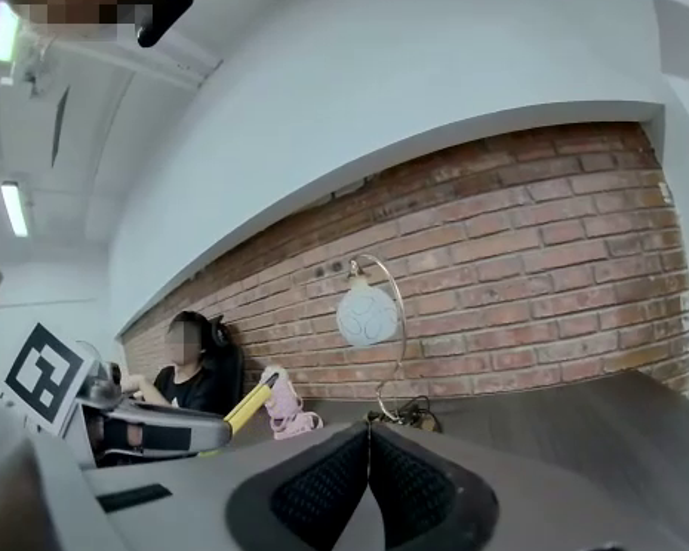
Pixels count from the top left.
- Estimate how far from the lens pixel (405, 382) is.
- Pixel (405, 382) sits about 57.6 centimeters away.
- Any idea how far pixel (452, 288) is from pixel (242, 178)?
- Estimated: 80.8 centimeters.
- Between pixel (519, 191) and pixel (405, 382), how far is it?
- 61.1 centimeters
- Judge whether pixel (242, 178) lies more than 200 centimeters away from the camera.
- No.
